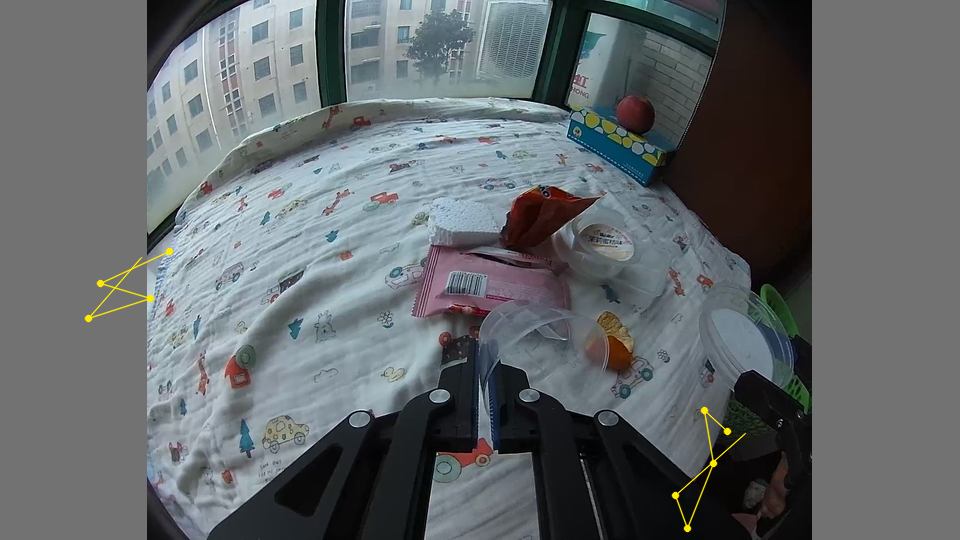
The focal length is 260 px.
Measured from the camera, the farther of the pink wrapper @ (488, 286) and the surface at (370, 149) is the surface at (370, 149).
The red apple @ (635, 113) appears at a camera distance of 35 cm.
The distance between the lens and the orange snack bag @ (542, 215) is 20 cm.
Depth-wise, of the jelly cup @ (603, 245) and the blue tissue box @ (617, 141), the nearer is the jelly cup.
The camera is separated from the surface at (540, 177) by 36 cm.
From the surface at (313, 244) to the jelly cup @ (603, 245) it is 30 cm.
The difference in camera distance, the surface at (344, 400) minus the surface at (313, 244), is -8 cm.
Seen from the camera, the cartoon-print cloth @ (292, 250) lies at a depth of 23 cm.
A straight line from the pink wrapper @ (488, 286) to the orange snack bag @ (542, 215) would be 7 cm long.
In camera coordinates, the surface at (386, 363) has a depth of 18 cm.
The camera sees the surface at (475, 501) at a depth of 12 cm.
